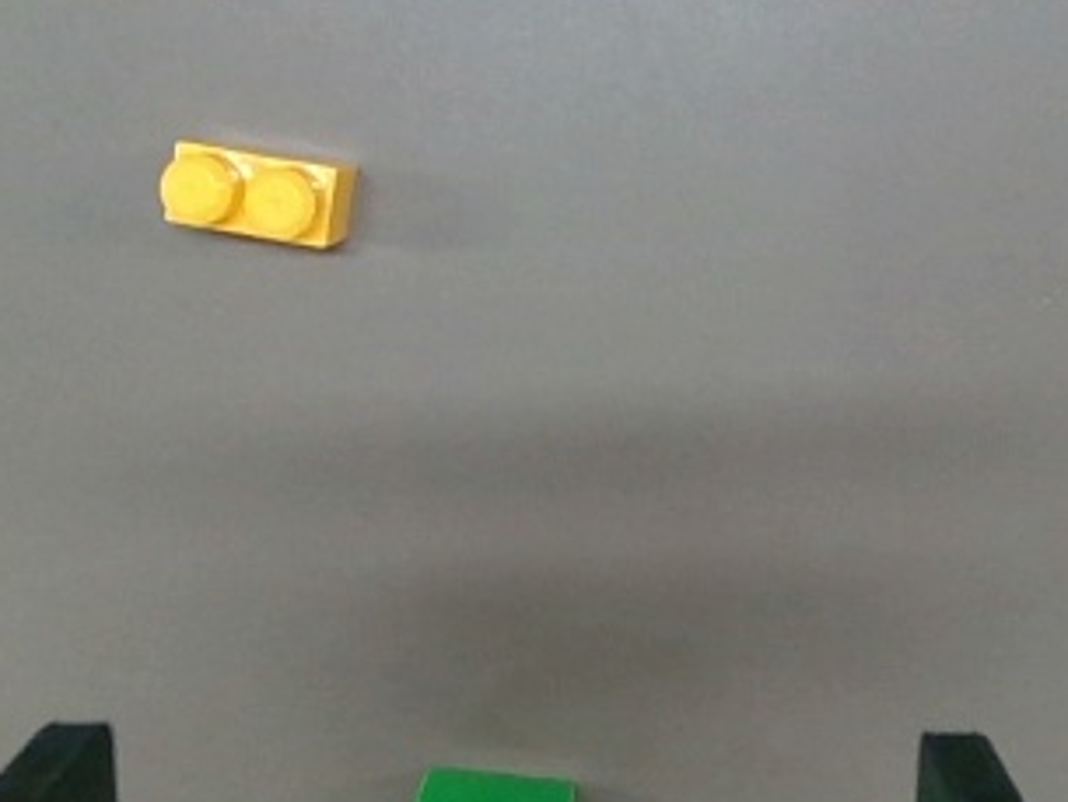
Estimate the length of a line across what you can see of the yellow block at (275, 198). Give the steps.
Physical size ≈ 6.8 cm
Endpoints: (163, 181), (347, 209)
Size in pixels = √((347 - 163)² + (209 - 181)²) = 186 px
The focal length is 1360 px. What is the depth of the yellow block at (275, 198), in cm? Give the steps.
Distance = focal length × physical size / size in pixels = 1360 × 6.8 / 186 = 49.7 cm
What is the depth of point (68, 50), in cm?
54.5
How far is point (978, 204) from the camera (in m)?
0.544
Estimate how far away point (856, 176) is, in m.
0.544
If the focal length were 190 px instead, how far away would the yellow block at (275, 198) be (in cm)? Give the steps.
Distance = focal length × physical size / size in pixels = 190 × 6.8 / 186 = 6.9 cm
